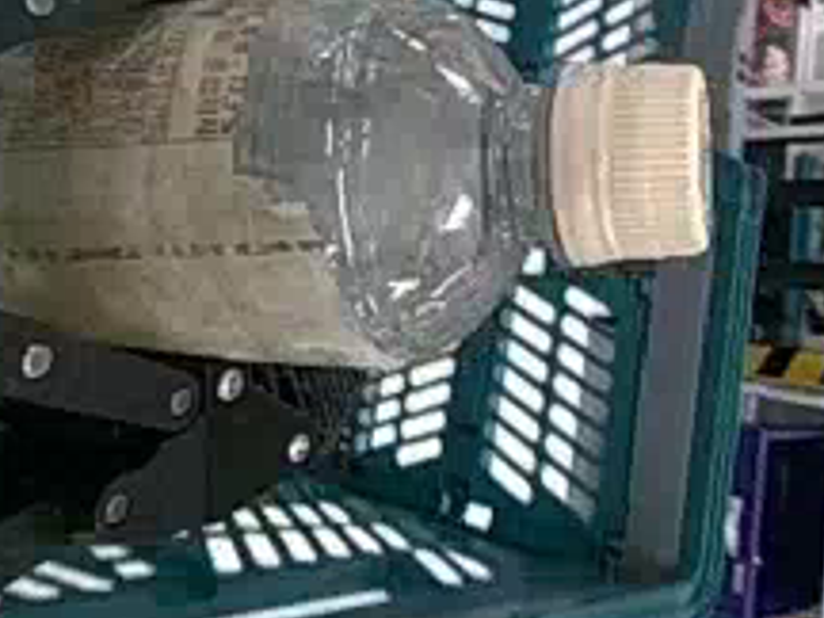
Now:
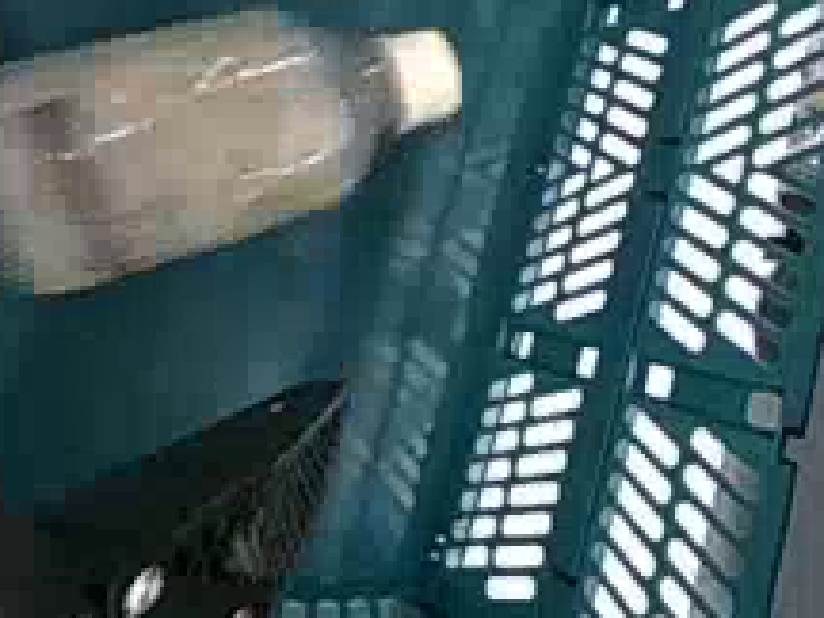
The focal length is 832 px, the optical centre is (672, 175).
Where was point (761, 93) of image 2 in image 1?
[600, 19]
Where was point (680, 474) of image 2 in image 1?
[559, 327]
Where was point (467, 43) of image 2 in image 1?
out of view
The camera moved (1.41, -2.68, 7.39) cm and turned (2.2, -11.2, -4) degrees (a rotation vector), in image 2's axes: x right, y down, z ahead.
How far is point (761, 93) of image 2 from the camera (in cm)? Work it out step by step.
In image 1: (600, 19)
Lens distortion: small
Without the rotation = (600, 19) rotated by (-2.2, 11.2, 4) degrees = (773, 53)
Parallax in y = 53 − 93 = -40 px
Pixels from centre = 53 − 175 = -122 px
Depth = (focal length × move down − pixels from centre × move ahead) ÷ parallax = (832 × (-2.68) − (-122) × 7.39) ÷ (-40) = (-2229.76 − (-901.58)) ÷ (-40) = -1328.18 ÷ (-40) = 33.2 cm
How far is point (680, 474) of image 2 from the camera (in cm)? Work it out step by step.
In image 1: (559, 327)
Lens distortion: small
Without the rotation = (559, 327) rotated by (-2.2, 11.2, 4) degrees = (711, 356)
Parallax in y = 356 − 474 = -118 px
Pixels from centre = 356 − 175 = 181 px
Depth = (focal length × move down − pixels from centre × move ahead) ÷ parallax = (832 × (-2.68) − 181 × 7.39) ÷ (-118) = (-2229.76 − 1337.59) ÷ (-118) = -3567.35 ÷ (-118) = 30.2 cm
